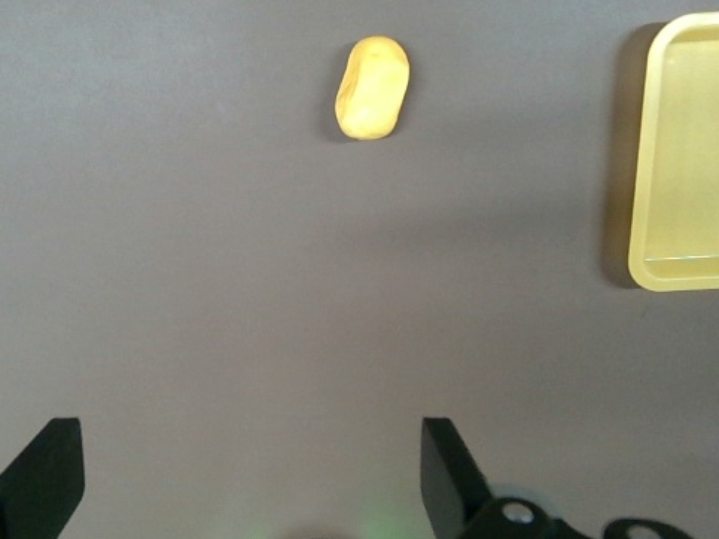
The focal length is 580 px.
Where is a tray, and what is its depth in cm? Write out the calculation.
Pixel: (695, 213)
Edges: (694, 14), (694, 288)
Apparent size = 288 - 14 = 274 px
True size ≈ 26.0 cm
Depth = focal length · true size / apparent size = 580 · 26.0 / 274 = 55.0 cm
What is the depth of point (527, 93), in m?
0.55
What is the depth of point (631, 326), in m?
0.60
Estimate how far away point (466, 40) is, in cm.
54.3
